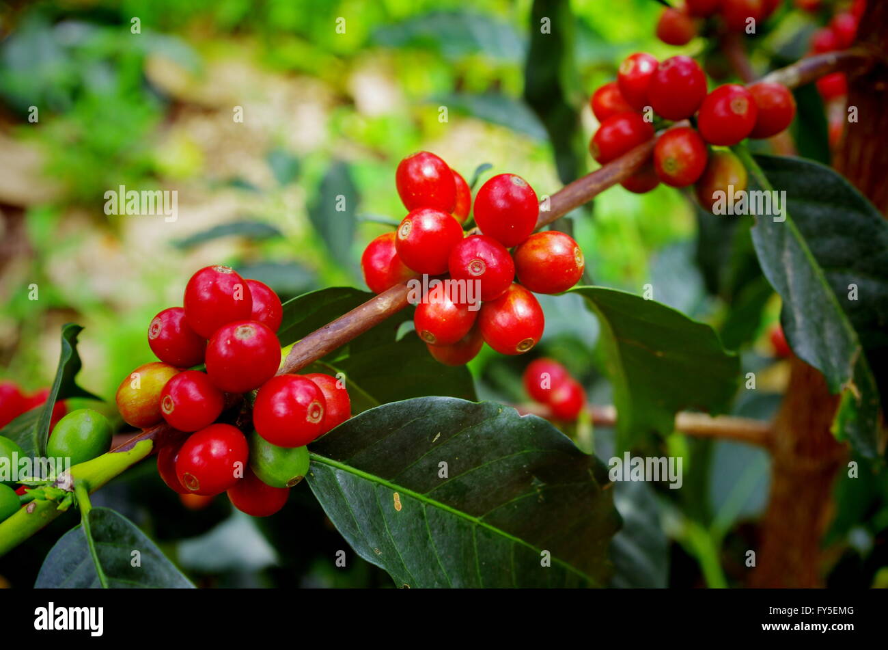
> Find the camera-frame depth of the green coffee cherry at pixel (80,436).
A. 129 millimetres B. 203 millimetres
B
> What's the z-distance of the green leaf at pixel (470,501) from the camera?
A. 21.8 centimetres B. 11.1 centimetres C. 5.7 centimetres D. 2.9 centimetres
A
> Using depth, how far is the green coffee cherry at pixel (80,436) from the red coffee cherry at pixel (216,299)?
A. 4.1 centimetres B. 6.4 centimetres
A
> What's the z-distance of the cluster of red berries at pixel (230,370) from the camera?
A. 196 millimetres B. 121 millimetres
A
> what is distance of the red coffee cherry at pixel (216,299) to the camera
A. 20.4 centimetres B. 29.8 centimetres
A
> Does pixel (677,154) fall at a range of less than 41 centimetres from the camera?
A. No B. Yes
B
